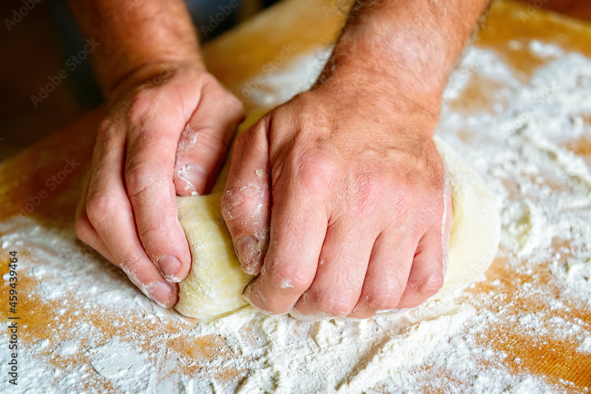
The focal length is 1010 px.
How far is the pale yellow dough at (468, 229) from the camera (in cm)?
46.8
